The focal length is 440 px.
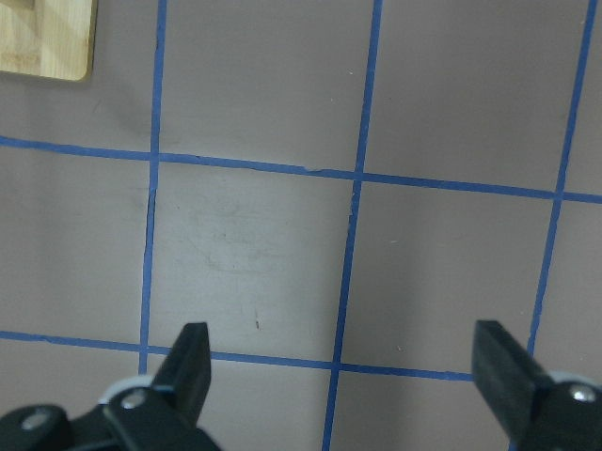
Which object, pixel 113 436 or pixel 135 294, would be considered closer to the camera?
pixel 113 436

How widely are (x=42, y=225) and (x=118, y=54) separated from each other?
221 mm

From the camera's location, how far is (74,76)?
50.1cm

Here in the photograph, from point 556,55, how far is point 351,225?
0.31 meters

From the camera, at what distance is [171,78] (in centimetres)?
50.7

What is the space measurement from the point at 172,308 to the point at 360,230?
0.809 ft

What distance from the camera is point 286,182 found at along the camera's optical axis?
1.703 ft

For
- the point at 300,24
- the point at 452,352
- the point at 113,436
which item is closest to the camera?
the point at 113,436

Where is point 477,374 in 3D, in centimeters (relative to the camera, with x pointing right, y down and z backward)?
(5.4, 4.6, -13.5)

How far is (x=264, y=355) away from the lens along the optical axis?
0.54m

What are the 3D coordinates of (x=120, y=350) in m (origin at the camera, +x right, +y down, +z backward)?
(-0.223, 0.151, -0.532)

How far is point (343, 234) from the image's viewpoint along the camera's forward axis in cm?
52.5

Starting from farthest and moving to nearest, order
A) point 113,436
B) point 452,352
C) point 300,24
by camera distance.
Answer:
point 452,352 > point 300,24 > point 113,436

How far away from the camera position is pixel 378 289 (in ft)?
1.74

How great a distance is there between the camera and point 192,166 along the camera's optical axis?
51.6 cm

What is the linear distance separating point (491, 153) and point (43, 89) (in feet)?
1.74

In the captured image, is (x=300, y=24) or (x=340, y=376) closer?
(x=300, y=24)

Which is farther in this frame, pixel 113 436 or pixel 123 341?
pixel 123 341

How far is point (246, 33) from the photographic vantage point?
1.655 ft

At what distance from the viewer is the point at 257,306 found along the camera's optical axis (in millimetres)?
531

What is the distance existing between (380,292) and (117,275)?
1.046 ft

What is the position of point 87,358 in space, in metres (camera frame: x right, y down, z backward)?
(-0.263, 0.160, -0.532)

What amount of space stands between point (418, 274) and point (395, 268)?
29mm
